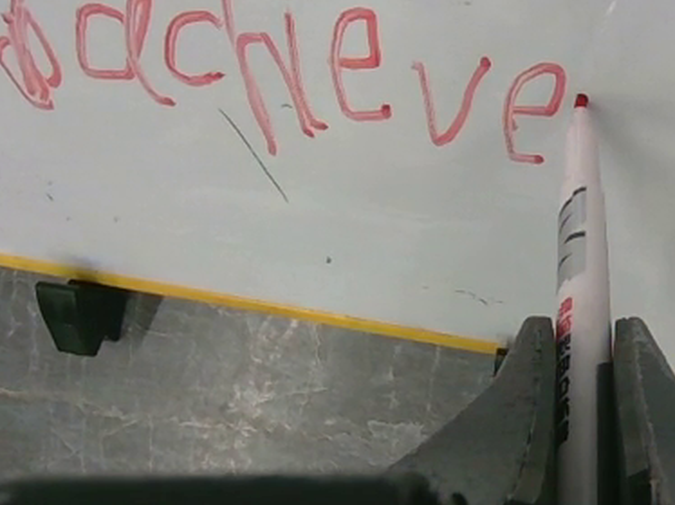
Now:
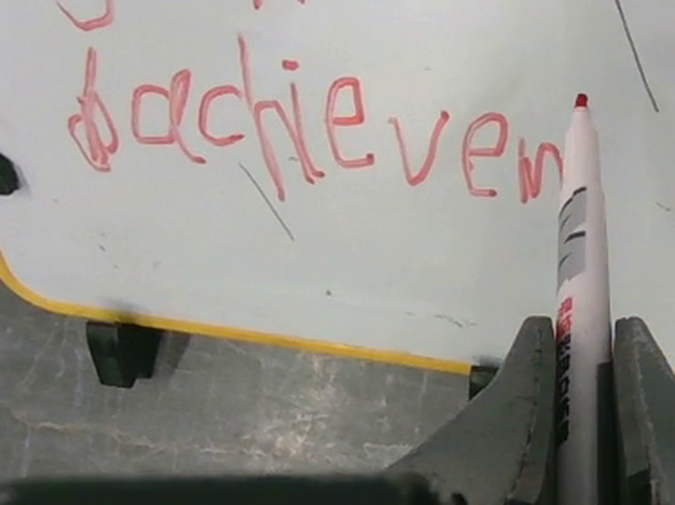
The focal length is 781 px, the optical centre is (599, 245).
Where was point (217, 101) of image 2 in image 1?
[188, 30]
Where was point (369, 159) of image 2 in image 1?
[384, 111]
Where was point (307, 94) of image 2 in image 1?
[307, 27]
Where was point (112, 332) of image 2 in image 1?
[69, 296]
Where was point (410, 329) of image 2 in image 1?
[426, 302]
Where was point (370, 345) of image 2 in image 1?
[378, 317]
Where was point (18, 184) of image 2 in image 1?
out of view
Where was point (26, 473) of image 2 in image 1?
out of view
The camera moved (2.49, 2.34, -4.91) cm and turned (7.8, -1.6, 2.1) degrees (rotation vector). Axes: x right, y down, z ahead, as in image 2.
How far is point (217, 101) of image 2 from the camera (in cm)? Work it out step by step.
Same point in image 1: (188, 30)
Lens distortion: small
With the camera's turn undone = (188, 30) rotated by (-7.8, 1.6, -2.1) degrees = (220, 157)
Parallax in y = 157 - 101 = 56 px
Pixels from centre = 157 - 245 = -88 px
Depth = (focal length * move down - pixels from centre * move ahead) / parallax = (781 * 2.34 - (-88) * (-4.91)) / 56 = (1827.54 - 432.08) / 56 = 1395.46 / 56 = 24.9 cm
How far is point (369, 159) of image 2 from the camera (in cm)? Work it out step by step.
Same point in image 1: (384, 111)
Lens distortion: small
With the camera's turn undone = (384, 111) rotated by (-7.8, 1.6, -2.1) degrees = (407, 227)
Parallax in y = 227 - 159 = 68 px
Pixels from centre = 227 - 245 = -18 px
Depth = (focal length * move down - pixels from centre * move ahead) / parallax = (781 * 2.34 - (-18) * (-4.91)) / 68 = (1827.54 - 88.38) / 68 = 1739.16 / 68 = 25.6 cm
